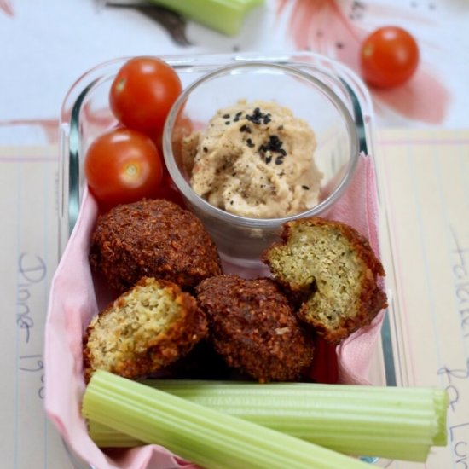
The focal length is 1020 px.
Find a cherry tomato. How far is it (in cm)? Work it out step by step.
Position in the image: (123, 167)
Opposite edges: (84, 173), (161, 162)
Apparent size = sqrt((161 - 84)**2 + (173 - 162)**2) = 78 px
Actual size ~ 2.8 cm
Distance = focal length * actual size / apparent size = 1020 * 2.8 / 78 = 36.6 cm
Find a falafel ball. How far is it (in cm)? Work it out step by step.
Position in the image: (153, 246)
Opposite edges: (91, 240), (217, 252)
Apparent size = sqrt((217 - 91)**2 + (252 - 240)**2) = 127 px
Actual size ~ 4.2 cm
Distance = focal length * actual size / apparent size = 1020 * 4.2 / 127 = 33.7 cm
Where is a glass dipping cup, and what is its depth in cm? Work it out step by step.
Position in the image: (303, 106)
Opposite edges: (212, 237), (304, 72)
Apparent size = sqrt((304 - 212)**2 + (237 - 72)**2) = 189 px
Actual size ~ 7.1 cm
Distance = focal length * actual size / apparent size = 1020 * 7.1 / 189 = 38.3 cm
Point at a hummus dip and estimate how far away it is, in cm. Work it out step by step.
Position in the image: (254, 160)
Opposite edges: (182, 145), (321, 176)
Apparent size = sqrt((321 - 182)**2 + (176 - 145)**2) = 142 px
Actual size ~ 5.0 cm
Distance = focal length * actual size / apparent size = 1020 * 5.0 / 142 = 35.9 cm
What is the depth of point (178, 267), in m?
0.33
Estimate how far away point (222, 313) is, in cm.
32.1
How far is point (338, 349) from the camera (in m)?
0.34
